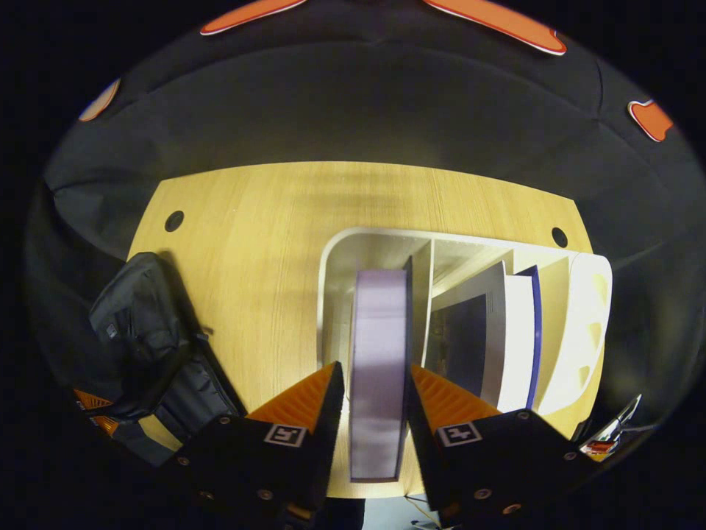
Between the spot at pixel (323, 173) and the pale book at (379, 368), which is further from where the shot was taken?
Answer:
Looks like the spot at pixel (323, 173).
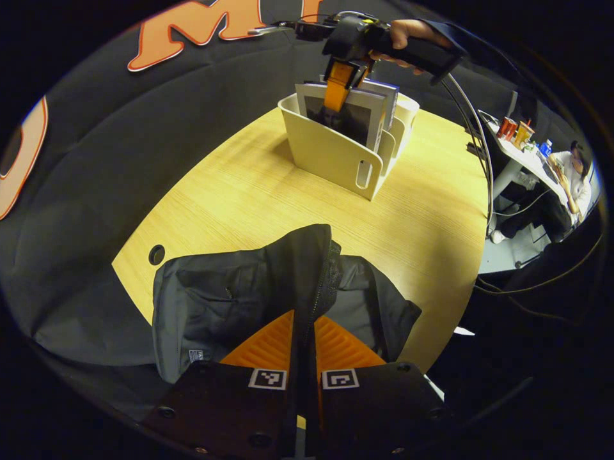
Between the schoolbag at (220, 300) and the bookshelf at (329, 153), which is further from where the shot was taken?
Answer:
Looks like the bookshelf.
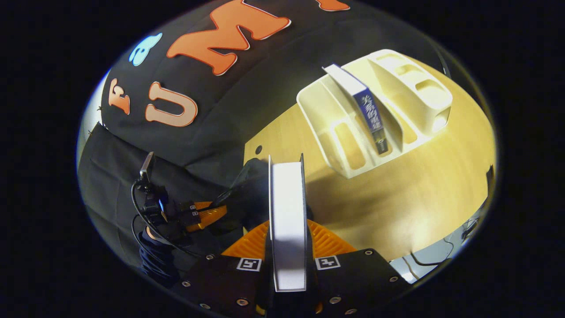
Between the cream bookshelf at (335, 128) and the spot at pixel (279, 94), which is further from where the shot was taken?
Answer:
Looks like the spot at pixel (279, 94).
